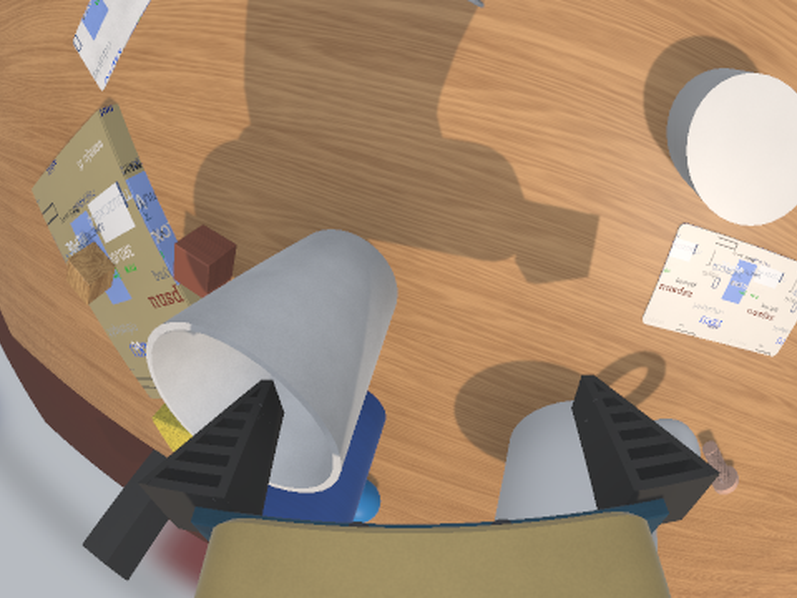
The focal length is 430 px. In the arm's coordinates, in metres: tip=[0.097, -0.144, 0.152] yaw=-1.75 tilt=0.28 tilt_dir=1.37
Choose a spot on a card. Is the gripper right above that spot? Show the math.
Card: at (729, 291)
Going straight down, the gripper lands at: (468, 290)
Offset right in the picture ≈ 0.126 m
Offset up in the picture ≈ 0.021 m
Picture right, in the arm's axes = (cos(yaw), sin(yaw)) = (cos(-1.75), sin(-1.75)) = (-0.178, -0.984)
Picture up, in the arm's axes = (-sin(yaw), cos(yaw)) = (0.984, -0.178)
Move = offset right · picture right + offset up · picture up = 0.126 · (-0.178, -0.984) + 0.021 · (0.984, -0.178) = (-0.002, -0.128) m
Goal = tip + move = (0.097, -0.144) + (-0.002, -0.128) = (0.095, -0.272) m
Distance to move = √((-0.002)² + (-0.128)²) = 0.128 m
Lined up (within 0.02 m)? 0.128 ≥ 0.02, so no
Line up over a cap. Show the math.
Cap: at (743, 145)
Going straight down, the gripper lands at: (468, 290)
Offset right in the picture ≈ 0.098 m
Offset up in the picture ≈ 0.092 m
Picture right, in the arm's axes = (cos(yaw), sin(yaw)) = (cos(-1.75), sin(-1.75)) = (-0.178, -0.984)
Picture up, in the arm's axes = (-sin(yaw), cos(yaw)) = (0.984, -0.178)
Move = offset right · picture right + offset up · picture up = 0.098 · (-0.178, -0.984) + 0.092 · (0.984, -0.178) = (0.073, -0.113) m
Goal = tip + move = (0.097, -0.144) + (0.073, -0.113) = (0.170, -0.257) m
Distance to move = √(0.073² + (-0.113)²) = 0.135 m
Lined up to begin with (within 0.02 m)? 0.135 ≥ 0.02, so no
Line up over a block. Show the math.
Block: at (203, 261)
Going straight down, the gripper lands at: (468, 290)
Offset right in the picture ≈ -0.140 m
Offset up in the picture ≈ 0.013 m
Picture right, in the arm's axes = (cos(yaw), sin(yaw)) = (cos(-1.75), sin(-1.75)) = (-0.178, -0.984)
Picture up, in the arm's axes = (-sin(yaw), cos(yaw)) = (0.984, -0.178)
Move = offset right · picture right + offset up · picture up = -0.140 · (-0.178, -0.984) + 0.013 · (0.984, -0.178) = (0.038, 0.135) m
Goal = tip + move = (0.097, -0.144) + (0.038, 0.135) = (0.135, -0.009) m
Distance to move = √(0.038² + 0.135²) = 0.140 m
Lined up to begin with (within 0.02 m)? 0.140 ≥ 0.02, so no
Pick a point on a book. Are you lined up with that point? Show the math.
Book: at (123, 228)
Going straight down, the gripper lands at: (468, 290)
Offset right in the picture ≈ -0.225 m
Offset up in the picture ≈ 0.024 m
Picture right, in the arm's axes = (cos(yaw), sin(yaw)) = (cos(-1.75), sin(-1.75)) = (-0.178, -0.984)
Picture up, in the arm's axes = (-sin(yaw), cos(yaw)) = (0.984, -0.178)
Move = offset right · picture right + offset up · picture up = -0.225 · (-0.178, -0.984) + 0.024 · (0.984, -0.178) = (0.064, 0.217) m
Goal = tip + move = (0.097, -0.144) + (0.064, 0.217) = (0.161, 0.073) m
Distance to move = √(0.064² + 0.217²) = 0.226 m
Lined up (within 0.02 m)? 0.226 ≥ 0.02, so no
